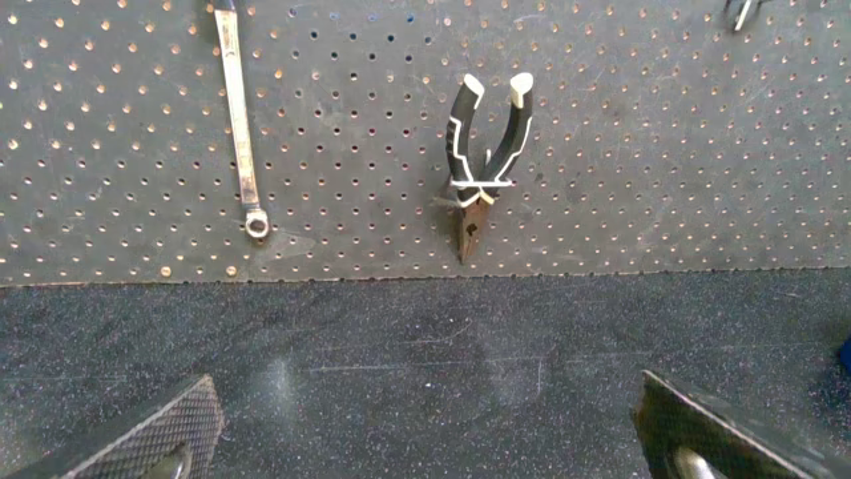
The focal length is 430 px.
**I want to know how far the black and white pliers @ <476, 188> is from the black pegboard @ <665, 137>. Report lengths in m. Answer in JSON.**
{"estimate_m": 0.170}

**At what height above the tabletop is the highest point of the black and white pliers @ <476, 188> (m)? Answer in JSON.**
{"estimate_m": 0.174}

